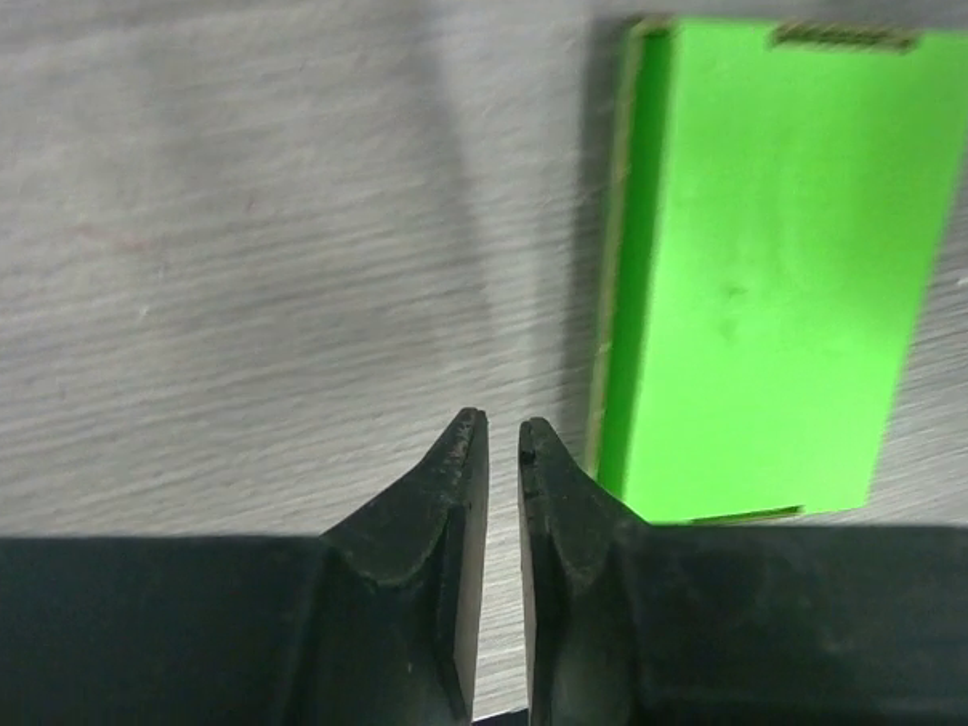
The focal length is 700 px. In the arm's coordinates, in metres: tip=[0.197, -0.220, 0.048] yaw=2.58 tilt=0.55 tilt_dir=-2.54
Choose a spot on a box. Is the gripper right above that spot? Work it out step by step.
Box: pixel (797, 124)
Spot straight below the gripper: (467, 363)
Error right in the image ≈ 0.069 m
Error up in the image ≈ 0.062 m
Image right, in the arm's axes = (cos(yaw), sin(yaw)) = (cos(2.58), sin(2.58)) = (-0.846, 0.533)
Image up, in the arm's axes = (-sin(yaw), cos(yaw)) = (-0.533, -0.846)
Move = error right · image right + error up · image up = 0.069 · (-0.846, 0.533) + 0.062 · (-0.533, -0.846) = (-0.091, -0.016) m
New position = tip + move = (0.197, -0.220) + (-0.091, -0.016) = (0.106, -0.236) m
Distance to move = √((-0.091)² + (-0.016)²) = 0.092 m
Lined up (within 0.02 m)? 0.092 ≥ 0.02, so no
